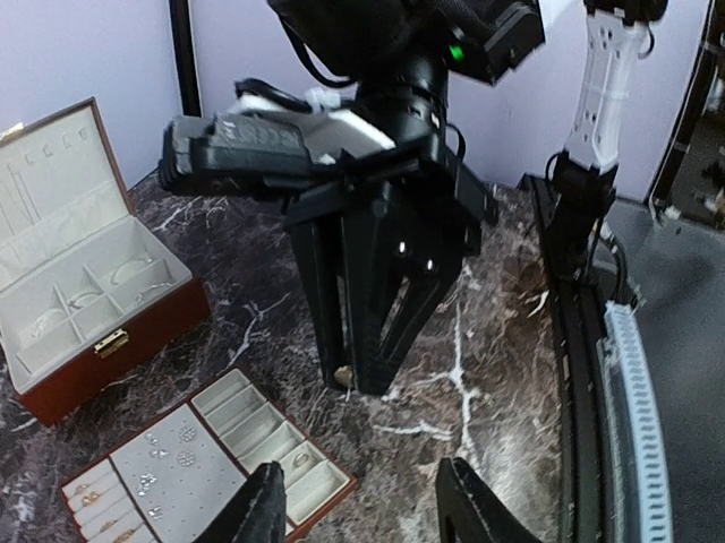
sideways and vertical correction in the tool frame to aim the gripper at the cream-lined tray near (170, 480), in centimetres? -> Move 14.8 centimetres left and 16.8 centimetres down.
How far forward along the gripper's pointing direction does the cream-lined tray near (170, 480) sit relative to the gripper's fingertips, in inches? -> About 4.1 inches, forward only.
